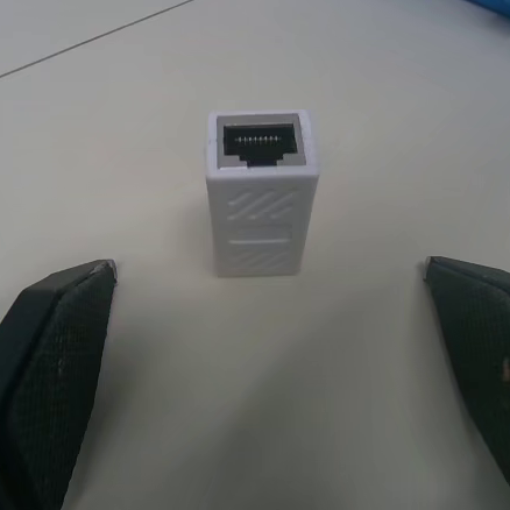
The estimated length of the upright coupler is 38 mm.
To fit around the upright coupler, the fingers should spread 21 mm.
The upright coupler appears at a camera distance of 90 mm.
